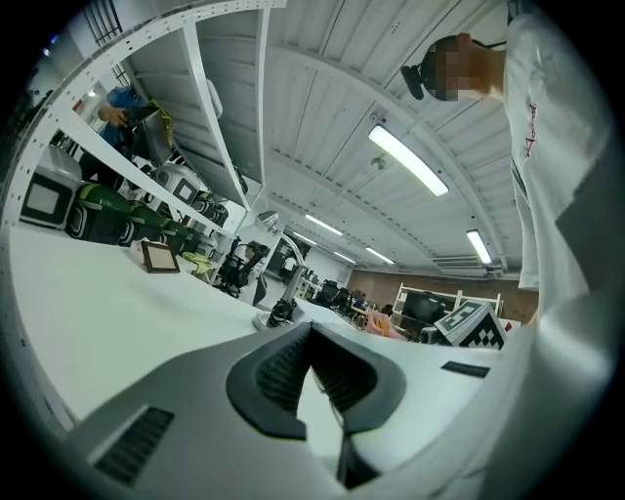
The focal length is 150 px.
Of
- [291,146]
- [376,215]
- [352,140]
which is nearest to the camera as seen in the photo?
[352,140]

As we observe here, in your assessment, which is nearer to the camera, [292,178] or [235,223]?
[292,178]

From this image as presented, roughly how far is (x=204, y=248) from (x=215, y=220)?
324 mm

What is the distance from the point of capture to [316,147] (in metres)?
2.160

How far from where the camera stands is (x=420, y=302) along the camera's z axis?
137.32 inches

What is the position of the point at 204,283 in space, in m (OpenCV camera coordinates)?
(-0.447, 0.149, 0.524)

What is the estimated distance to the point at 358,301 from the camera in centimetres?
454.7

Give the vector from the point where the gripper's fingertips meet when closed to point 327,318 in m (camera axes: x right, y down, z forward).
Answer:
(0.148, 0.662, 1.283)

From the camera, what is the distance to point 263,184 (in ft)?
6.057

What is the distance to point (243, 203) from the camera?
62.53 inches

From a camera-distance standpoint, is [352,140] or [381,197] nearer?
[352,140]

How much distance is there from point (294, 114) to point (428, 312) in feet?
17.065

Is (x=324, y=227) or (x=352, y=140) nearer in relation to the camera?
(x=352, y=140)

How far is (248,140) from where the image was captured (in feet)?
3.650

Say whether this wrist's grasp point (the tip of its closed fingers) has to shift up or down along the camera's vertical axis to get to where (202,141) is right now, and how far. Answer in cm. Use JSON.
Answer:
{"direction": "up", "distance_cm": 73.9}

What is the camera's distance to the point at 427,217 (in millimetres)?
2431

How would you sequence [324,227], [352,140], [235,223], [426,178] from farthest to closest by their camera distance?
[235,223] > [324,227] > [352,140] > [426,178]

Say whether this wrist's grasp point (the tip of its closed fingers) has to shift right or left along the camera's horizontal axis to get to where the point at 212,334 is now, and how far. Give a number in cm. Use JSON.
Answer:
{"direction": "left", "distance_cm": 23.8}

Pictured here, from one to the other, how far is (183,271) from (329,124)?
2.268 m

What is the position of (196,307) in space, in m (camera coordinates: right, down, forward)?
(-0.327, 0.168, 0.338)

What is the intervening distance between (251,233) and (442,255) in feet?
15.743

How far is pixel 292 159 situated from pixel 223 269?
7.904 feet

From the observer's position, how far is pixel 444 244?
9.382 ft

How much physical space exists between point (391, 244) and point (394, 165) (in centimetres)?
287.4

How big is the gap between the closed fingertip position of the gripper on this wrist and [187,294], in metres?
0.479

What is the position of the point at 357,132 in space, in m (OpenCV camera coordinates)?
(0.604, -1.532, 1.601)

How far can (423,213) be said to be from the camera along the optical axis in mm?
2397
